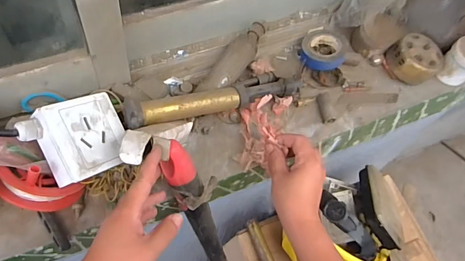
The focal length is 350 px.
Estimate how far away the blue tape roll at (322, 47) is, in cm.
54.8
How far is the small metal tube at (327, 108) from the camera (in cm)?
52.5
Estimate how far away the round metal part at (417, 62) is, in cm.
55.4
